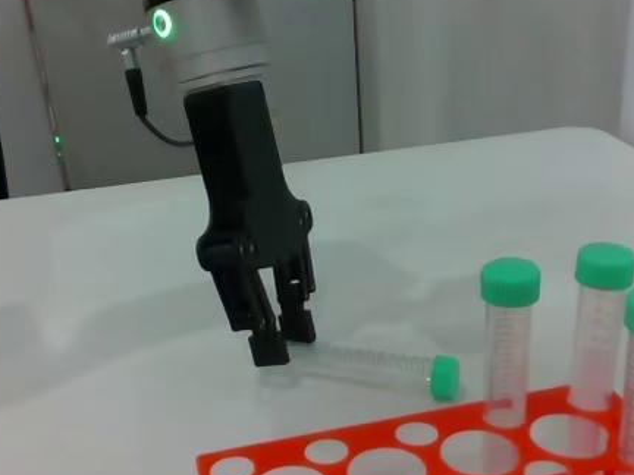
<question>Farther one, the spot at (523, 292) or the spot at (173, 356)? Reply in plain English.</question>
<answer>That's the spot at (173, 356).</answer>
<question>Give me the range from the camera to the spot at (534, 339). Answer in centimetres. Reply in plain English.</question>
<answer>54.4 cm from the camera.</answer>
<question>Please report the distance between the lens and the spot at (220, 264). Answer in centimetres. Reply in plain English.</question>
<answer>The spot at (220, 264) sits about 46.4 cm away.</answer>
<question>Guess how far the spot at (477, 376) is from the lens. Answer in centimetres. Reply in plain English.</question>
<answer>It's about 50.9 cm away.</answer>
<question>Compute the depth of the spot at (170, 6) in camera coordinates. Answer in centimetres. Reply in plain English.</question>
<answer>Its depth is about 43.1 cm.</answer>
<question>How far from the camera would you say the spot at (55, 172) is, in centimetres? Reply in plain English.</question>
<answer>The camera is 204.1 cm from the spot at (55, 172).</answer>
